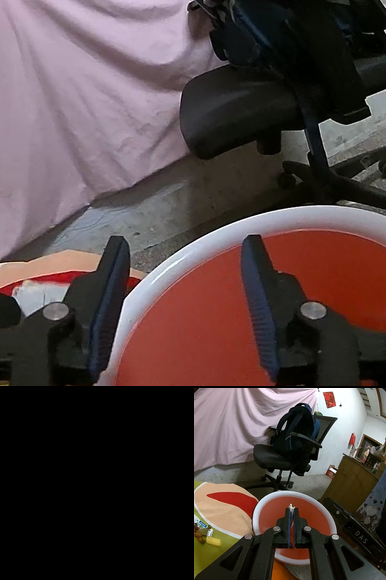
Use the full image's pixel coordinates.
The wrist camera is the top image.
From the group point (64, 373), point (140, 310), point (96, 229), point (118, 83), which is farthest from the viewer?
point (96, 229)

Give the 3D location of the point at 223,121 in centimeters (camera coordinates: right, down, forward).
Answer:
(5.1, -11.8, 55.5)

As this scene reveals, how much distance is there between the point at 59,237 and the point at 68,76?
58.4 cm

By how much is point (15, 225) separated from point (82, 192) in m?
0.274

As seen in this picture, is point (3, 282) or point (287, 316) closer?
point (287, 316)

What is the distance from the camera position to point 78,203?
1.133 m

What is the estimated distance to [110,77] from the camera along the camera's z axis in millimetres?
972

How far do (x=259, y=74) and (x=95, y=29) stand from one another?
1.868 feet

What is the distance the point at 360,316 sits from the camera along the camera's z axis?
0.890 feet

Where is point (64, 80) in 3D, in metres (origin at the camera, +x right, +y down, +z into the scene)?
(-0.392, -0.339, 0.945)

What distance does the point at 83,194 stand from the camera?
1125 millimetres

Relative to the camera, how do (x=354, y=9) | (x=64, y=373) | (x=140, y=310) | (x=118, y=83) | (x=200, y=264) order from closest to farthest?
(x=64, y=373)
(x=140, y=310)
(x=200, y=264)
(x=354, y=9)
(x=118, y=83)

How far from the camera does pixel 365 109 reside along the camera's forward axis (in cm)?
49.2

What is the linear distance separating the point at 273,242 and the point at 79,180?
35.97 inches

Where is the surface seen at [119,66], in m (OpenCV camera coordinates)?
(-0.222, -0.380, 0.964)

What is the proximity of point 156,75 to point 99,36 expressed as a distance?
212 mm

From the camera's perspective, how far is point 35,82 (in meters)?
0.936

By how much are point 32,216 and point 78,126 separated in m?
0.363

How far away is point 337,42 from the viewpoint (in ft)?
1.441

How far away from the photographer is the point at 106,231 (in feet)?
3.968

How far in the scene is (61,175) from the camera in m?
1.078

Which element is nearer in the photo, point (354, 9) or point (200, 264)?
point (200, 264)

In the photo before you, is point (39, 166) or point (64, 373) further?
point (39, 166)
